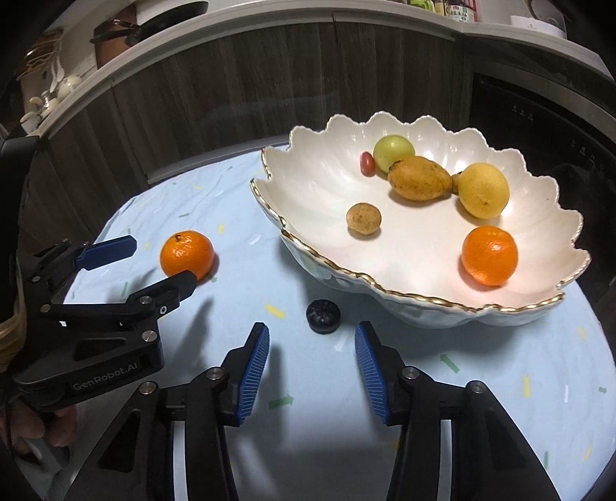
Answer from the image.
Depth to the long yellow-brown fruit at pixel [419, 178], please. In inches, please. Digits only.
7.5
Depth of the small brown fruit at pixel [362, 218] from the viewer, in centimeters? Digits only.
17.4
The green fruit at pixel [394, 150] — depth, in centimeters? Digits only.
22.2
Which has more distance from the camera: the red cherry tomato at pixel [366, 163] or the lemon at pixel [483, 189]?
red cherry tomato
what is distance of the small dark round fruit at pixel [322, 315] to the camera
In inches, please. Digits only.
5.6
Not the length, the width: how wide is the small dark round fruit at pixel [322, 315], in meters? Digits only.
0.021
